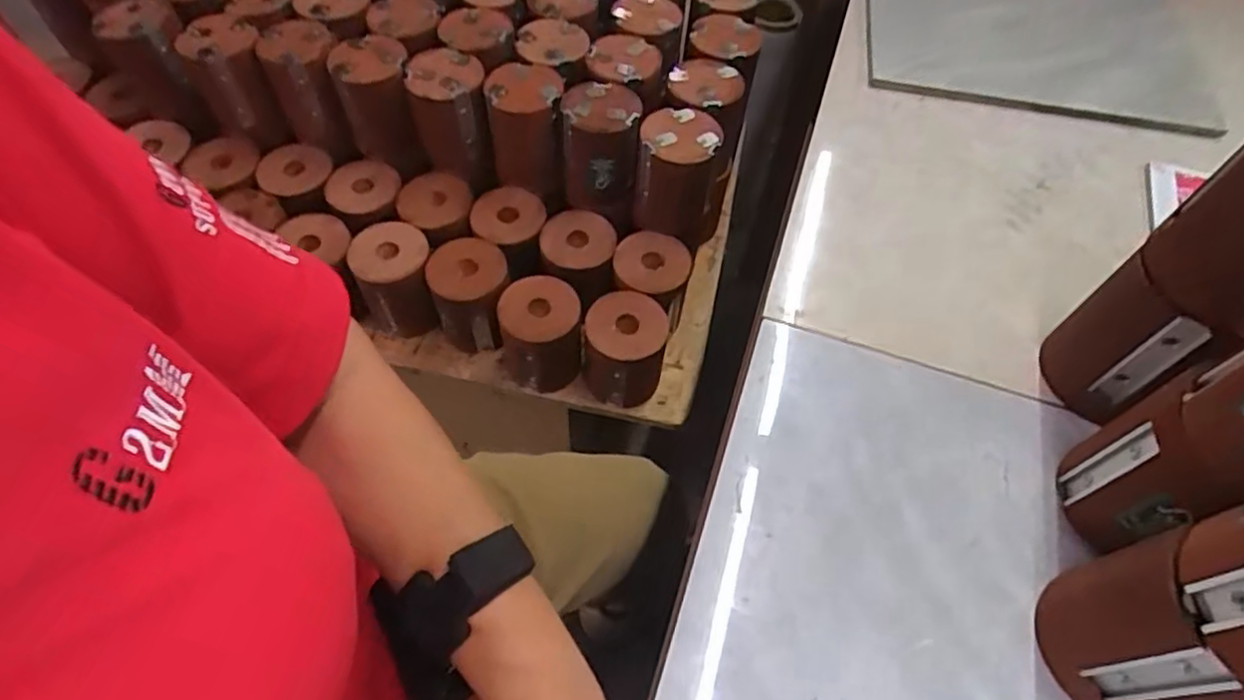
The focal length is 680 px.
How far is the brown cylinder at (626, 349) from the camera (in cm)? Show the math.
Edges: (626, 290), (626, 408)
Real size ≈ 11.8 cm
Size in pixels = 408 - 290 = 118 px
Distance = focal length · real size / size in pixels = 680 · 11.8 / 118 = 68.0 cm
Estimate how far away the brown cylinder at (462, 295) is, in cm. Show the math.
Edges: (468, 237), (468, 353)
Real size ≈ 11.9 cm
Size in pixels = 353 - 237 = 116 px
Distance = focal length · real size / size in pixels = 680 · 11.9 / 116 = 69.8 cm
